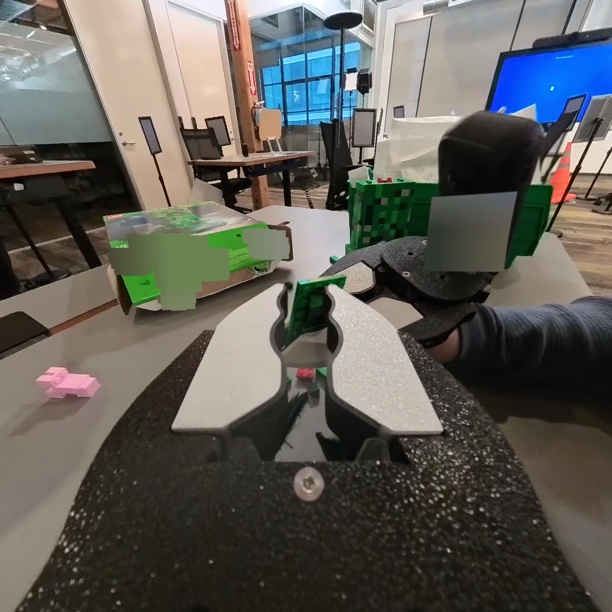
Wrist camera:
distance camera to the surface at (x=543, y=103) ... 147.7 in
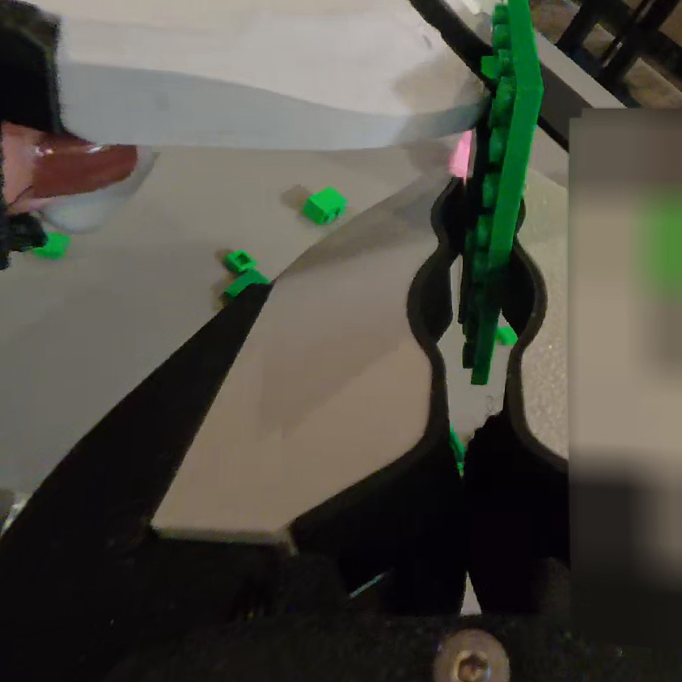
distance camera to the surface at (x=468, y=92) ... 3.4 in
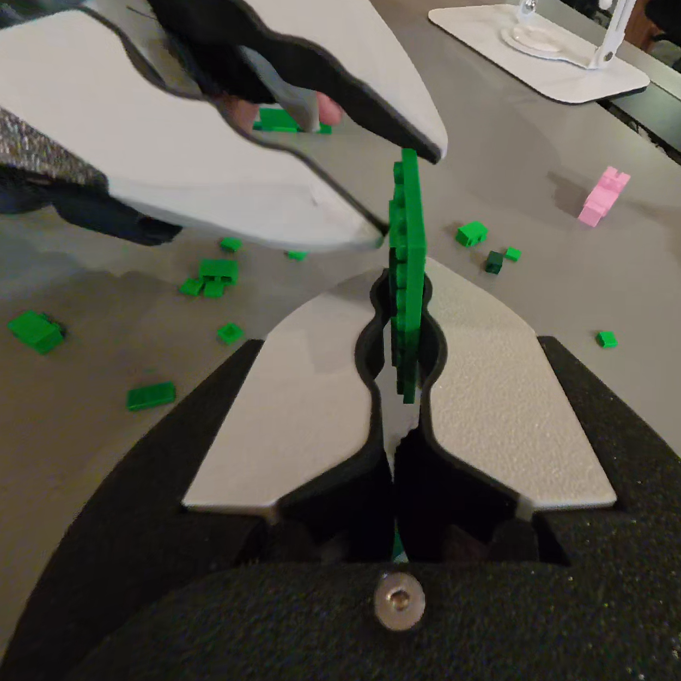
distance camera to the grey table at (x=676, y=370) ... 8.1 in
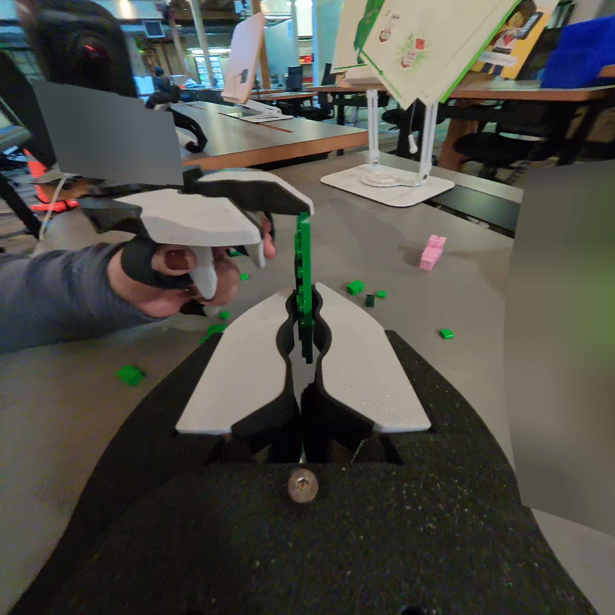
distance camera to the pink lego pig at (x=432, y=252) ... 11.5 in
